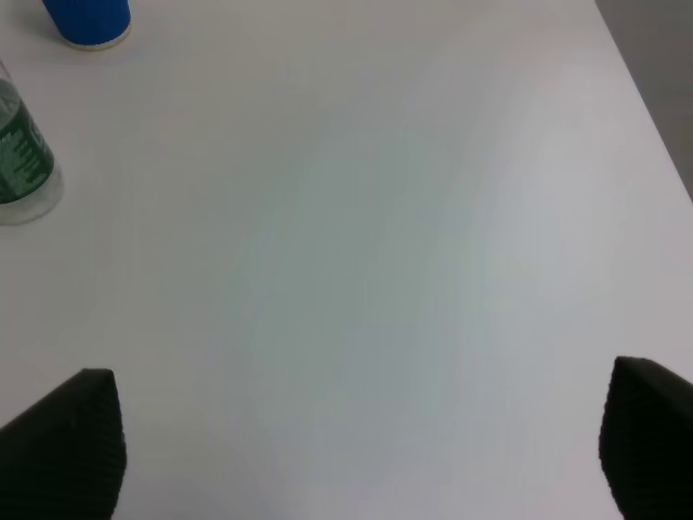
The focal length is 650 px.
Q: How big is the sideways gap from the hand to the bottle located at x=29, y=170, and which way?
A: Left by 187 mm
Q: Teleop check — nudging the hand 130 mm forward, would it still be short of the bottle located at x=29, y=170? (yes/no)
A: Yes
